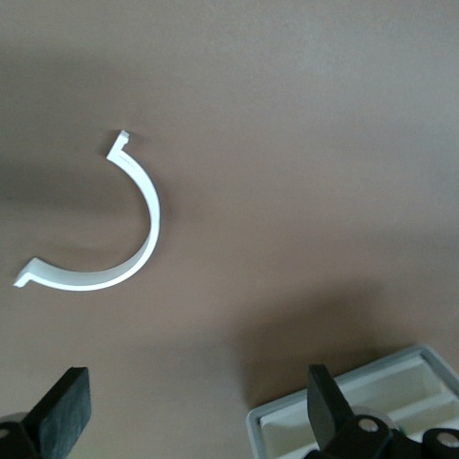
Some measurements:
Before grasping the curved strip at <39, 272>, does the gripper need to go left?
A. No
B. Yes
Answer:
B.
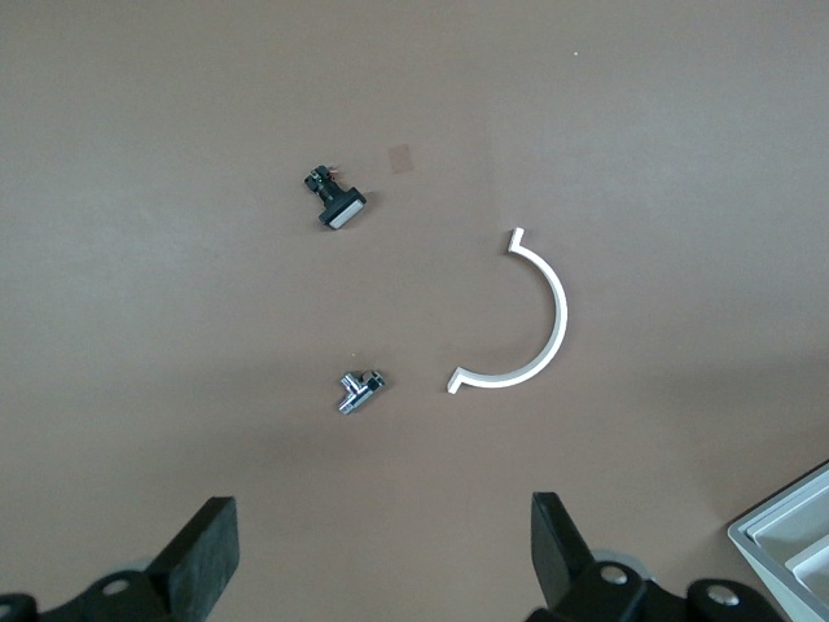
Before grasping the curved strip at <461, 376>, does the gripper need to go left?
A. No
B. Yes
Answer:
A.
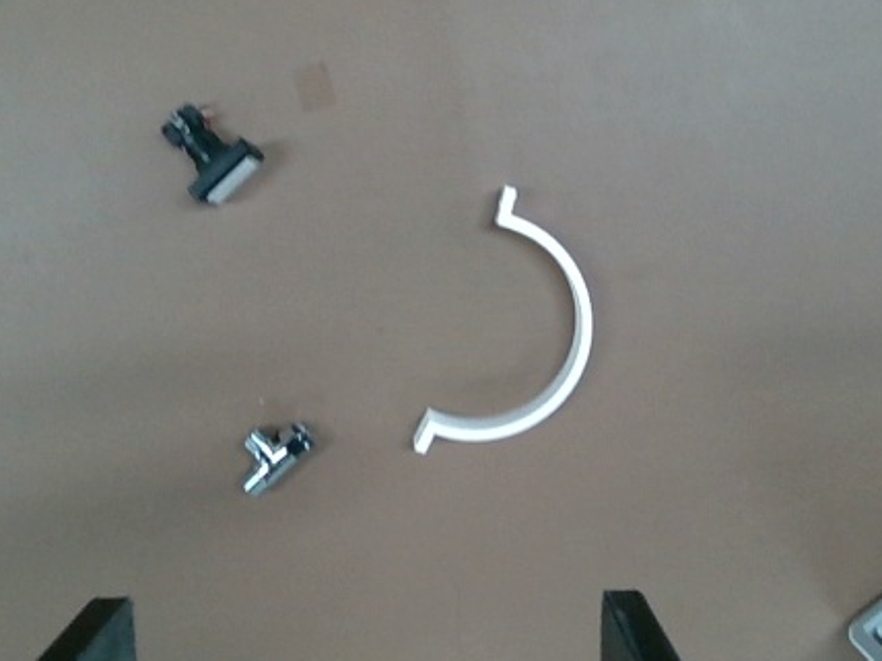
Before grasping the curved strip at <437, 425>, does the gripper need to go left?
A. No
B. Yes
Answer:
A.
